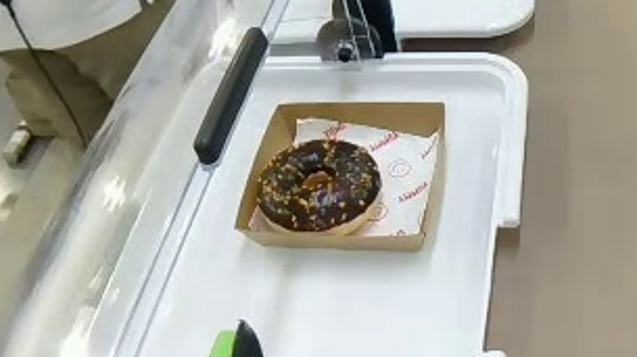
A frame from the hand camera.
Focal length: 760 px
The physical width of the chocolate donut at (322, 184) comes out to 9.0 centimetres.
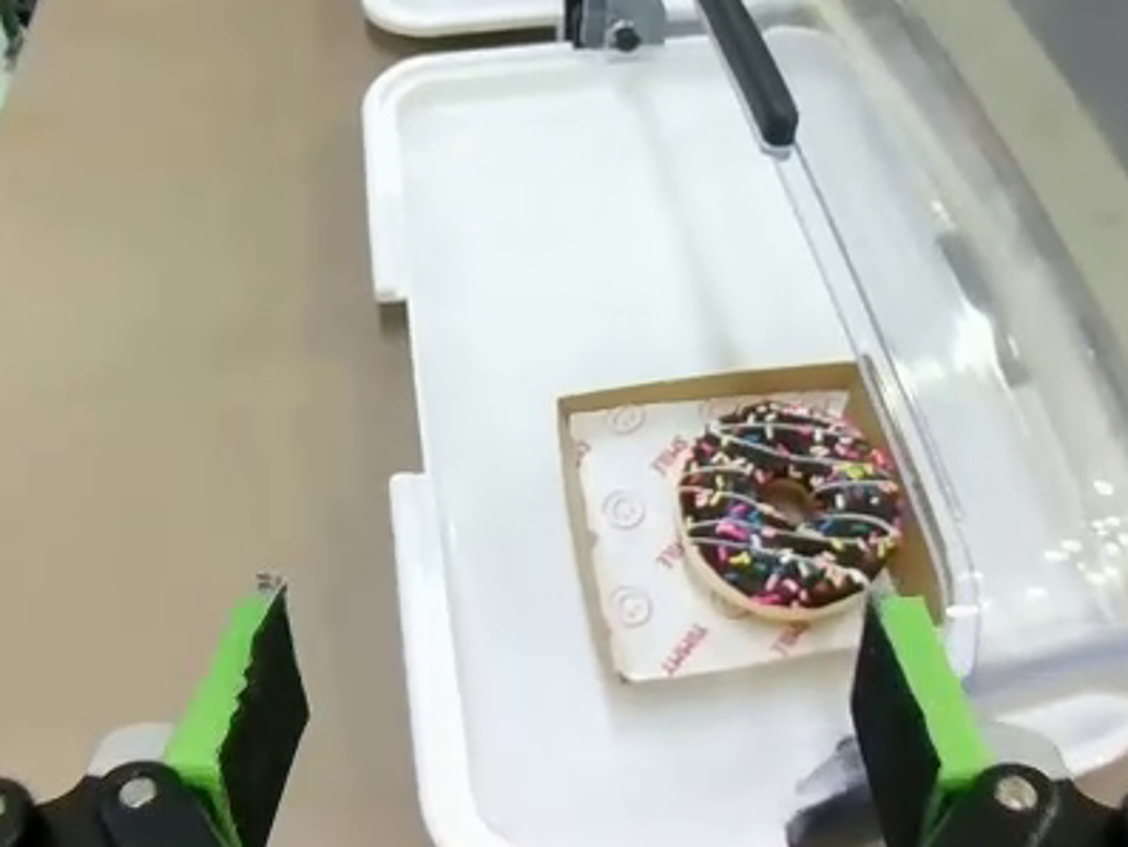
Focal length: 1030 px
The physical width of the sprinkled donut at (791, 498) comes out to 9.2 centimetres.
